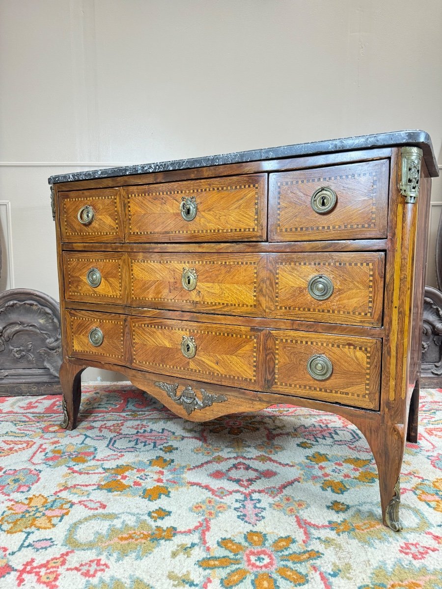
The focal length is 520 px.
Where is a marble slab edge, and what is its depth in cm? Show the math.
Location: (268, 153)
Edge pixels: (47, 179), (430, 141)
Span in the image = sqrt((430 - 47)^2 + (179 - 141)^2) = 385 px
True span: about 103.2 cm
Depth = focal length * true span / span in the image = 520 * 103.2 / 385 = 139.4 cm
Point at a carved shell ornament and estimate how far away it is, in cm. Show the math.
Location: (190, 397)
Edge pixels: (153, 383), (226, 400)
Span in the image = sqrt((226 - 153)^2 + (400 - 383)^2) = 75 px
True span: about 23.2 cm
Depth = focal length * true span / span in the image = 520 * 23.2 / 75 = 160.9 cm
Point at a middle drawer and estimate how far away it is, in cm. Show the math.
Location: (235, 284)
Edge pixels: (65, 275), (381, 289)
Span in the image = sqrt((381 - 65)^2 + (289 - 275)^2) = 316 px
True span: about 91.0 cm
Depth = focal length * true span / span in the image = 520 * 91.0 / 316 = 149.7 cm
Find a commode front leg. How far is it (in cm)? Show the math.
Location: (388, 468)
Edge pixels: (384, 423), (395, 530)
Span in the image = sqrt((395 - 384)^2 + (530 - 423)^2) = 108 px
True span: about 28.1 cm
Depth = focal length * true span / span in the image = 520 * 28.1 / 108 = 135.3 cm
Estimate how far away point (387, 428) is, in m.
1.345
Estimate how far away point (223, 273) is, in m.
1.523
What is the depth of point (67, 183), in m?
1.815
